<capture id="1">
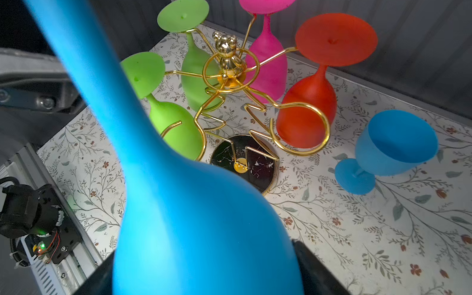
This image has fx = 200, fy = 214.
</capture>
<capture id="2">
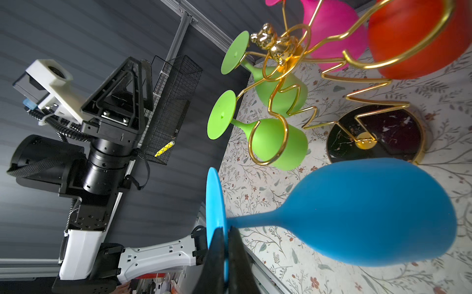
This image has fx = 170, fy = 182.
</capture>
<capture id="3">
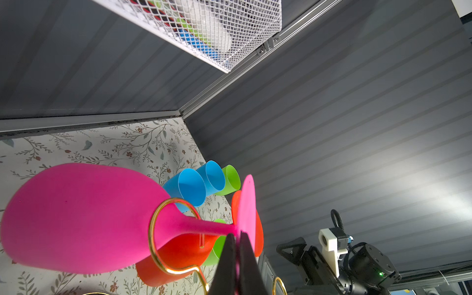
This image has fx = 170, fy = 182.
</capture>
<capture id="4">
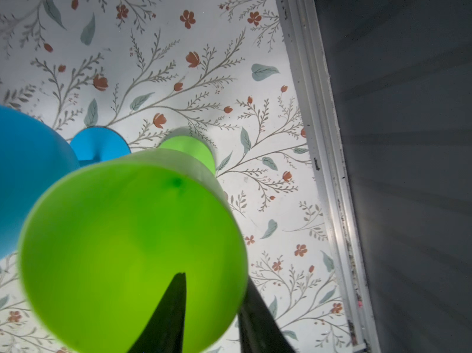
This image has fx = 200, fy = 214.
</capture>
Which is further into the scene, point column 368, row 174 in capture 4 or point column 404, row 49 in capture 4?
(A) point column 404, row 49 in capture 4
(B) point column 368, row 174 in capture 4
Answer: (B)
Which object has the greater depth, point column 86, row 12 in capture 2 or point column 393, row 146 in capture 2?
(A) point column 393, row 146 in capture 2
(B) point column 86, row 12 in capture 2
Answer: (B)
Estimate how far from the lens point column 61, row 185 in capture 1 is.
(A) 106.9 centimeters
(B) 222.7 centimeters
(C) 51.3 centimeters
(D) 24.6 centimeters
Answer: (C)
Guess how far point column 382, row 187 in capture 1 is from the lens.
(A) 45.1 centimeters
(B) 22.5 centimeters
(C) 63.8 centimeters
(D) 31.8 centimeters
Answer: (A)
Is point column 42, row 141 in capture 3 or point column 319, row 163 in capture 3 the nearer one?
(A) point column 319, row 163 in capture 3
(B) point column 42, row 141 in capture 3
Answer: (B)
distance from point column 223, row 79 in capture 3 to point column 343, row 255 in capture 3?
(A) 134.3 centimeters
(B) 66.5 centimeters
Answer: (B)
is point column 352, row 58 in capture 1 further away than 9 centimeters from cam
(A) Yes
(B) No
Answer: (A)
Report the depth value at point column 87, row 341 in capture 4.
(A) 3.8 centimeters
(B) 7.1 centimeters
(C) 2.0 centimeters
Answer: (B)
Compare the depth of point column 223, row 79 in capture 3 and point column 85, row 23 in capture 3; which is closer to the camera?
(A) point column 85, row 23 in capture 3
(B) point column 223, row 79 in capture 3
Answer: (A)
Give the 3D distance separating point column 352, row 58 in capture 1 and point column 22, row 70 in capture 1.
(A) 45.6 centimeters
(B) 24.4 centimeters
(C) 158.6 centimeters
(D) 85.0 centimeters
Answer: (B)
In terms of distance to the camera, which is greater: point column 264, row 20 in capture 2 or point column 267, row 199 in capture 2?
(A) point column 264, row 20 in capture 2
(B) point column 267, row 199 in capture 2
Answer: (A)
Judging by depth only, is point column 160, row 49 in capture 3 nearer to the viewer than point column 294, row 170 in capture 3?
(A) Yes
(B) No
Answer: (A)
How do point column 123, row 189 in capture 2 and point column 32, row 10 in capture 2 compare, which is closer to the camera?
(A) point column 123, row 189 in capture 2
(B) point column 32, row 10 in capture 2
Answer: (A)
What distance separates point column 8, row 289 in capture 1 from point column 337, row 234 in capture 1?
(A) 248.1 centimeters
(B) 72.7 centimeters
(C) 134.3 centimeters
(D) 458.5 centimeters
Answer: (B)
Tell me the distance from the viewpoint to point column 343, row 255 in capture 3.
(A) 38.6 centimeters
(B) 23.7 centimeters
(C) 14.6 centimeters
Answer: (A)
